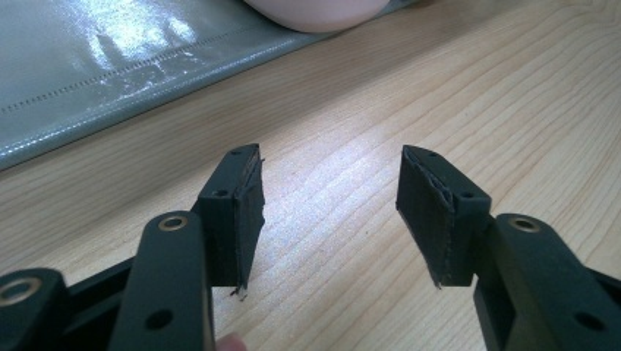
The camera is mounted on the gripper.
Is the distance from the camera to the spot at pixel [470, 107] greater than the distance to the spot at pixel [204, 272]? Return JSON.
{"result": true}
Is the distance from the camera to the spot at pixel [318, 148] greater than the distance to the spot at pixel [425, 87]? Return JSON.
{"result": false}
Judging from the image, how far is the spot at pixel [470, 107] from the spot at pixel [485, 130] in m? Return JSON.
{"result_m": 0.019}
